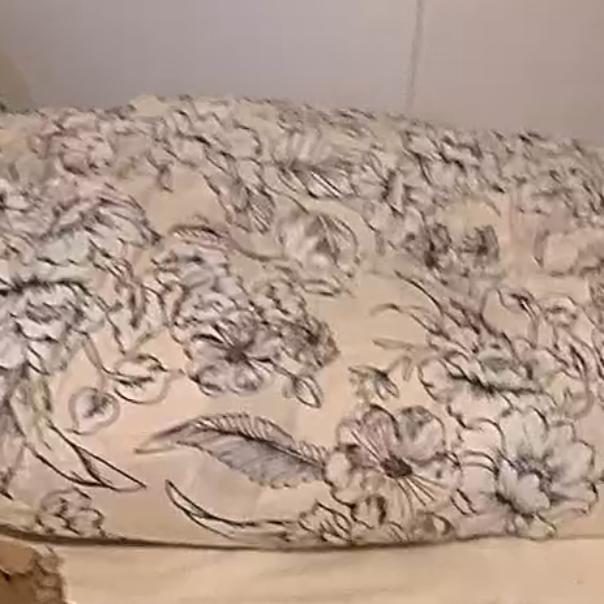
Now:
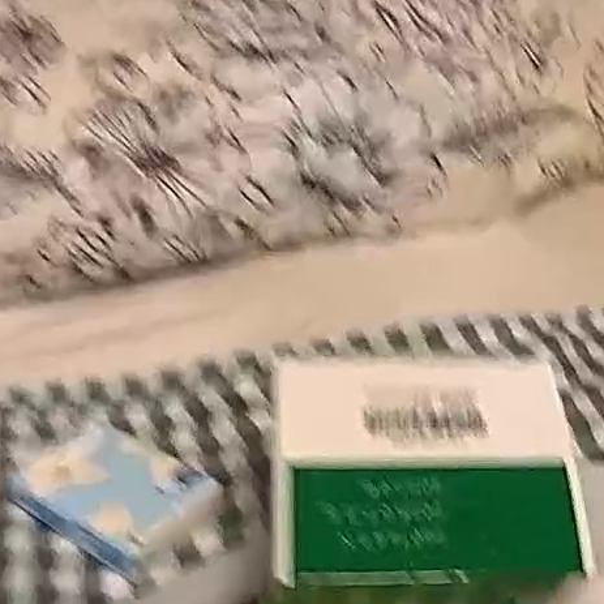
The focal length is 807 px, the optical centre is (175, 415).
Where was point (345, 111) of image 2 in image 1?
[536, 444]
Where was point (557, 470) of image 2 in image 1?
out of view
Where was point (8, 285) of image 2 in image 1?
[267, 537]
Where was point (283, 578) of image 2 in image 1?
out of view
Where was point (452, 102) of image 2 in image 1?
out of view
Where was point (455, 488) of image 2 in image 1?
out of view
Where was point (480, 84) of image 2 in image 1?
out of view
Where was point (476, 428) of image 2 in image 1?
out of view
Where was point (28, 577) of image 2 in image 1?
out of view
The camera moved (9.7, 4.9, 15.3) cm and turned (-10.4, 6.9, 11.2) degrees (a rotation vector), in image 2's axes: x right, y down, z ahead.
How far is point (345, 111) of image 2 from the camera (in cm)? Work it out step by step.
In image 1: (536, 444)
Lens distortion: too large to triangulate
Depth ~ 45.0 cm
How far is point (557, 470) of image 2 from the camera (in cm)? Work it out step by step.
In image 1: out of view, so can't triangulate
Depth ~ 21.7 cm
